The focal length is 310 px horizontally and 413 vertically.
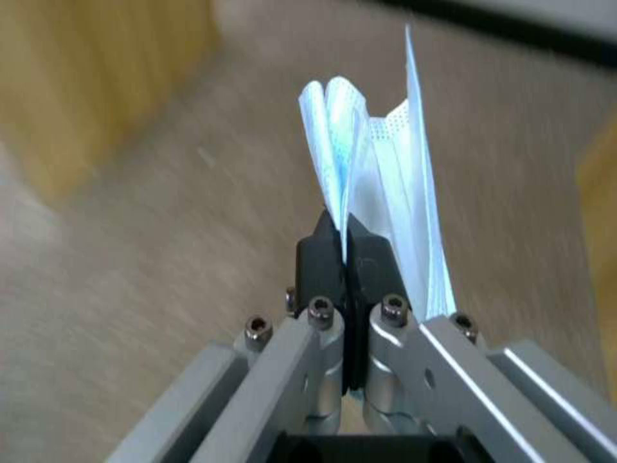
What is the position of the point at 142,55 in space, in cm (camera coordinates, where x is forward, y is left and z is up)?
(47.0, 25.1, 19.9)

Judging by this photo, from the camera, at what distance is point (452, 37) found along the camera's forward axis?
0.70m

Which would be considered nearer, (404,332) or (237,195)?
(404,332)

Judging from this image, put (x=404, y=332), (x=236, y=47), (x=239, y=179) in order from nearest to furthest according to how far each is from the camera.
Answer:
(x=404, y=332), (x=239, y=179), (x=236, y=47)

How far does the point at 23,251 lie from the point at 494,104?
2.520 ft

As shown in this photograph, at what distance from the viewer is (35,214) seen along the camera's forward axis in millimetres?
423

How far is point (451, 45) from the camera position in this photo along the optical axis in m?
0.69

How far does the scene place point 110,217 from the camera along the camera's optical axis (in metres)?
0.43

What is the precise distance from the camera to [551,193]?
481mm

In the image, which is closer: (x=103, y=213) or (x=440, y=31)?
(x=103, y=213)

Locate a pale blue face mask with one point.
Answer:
(379,160)

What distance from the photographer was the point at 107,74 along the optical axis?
1.398ft

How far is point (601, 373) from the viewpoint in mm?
341

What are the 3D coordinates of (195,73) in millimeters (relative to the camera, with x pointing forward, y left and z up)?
(588, 214, 223)

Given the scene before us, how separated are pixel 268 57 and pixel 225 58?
87mm

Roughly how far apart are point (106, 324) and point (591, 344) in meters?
0.56

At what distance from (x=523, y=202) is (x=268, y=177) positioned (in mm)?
388

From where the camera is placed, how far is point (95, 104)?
423 mm
